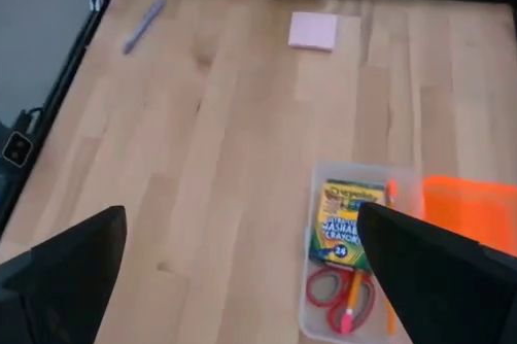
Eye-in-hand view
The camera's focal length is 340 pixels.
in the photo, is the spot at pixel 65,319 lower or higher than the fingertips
The spot at pixel 65,319 is lower in the photo.
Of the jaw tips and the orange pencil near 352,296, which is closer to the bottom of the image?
The orange pencil near 352,296 is nearer the bottom of the image than the jaw tips.
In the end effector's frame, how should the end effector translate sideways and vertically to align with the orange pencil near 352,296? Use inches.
The in-plane displacement from the gripper axis to the orange pencil near 352,296 amounts to 6.0 inches to the right and 8.8 inches down.
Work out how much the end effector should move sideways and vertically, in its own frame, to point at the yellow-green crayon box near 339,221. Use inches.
The sideways and vertical offset from the gripper's axis to the yellow-green crayon box near 339,221 is 5.5 inches to the right and 5.9 inches down.
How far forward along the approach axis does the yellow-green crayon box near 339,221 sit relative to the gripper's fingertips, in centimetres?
About 25.7 centimetres.
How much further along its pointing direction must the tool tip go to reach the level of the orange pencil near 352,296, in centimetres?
Around 21.5 centimetres forward.
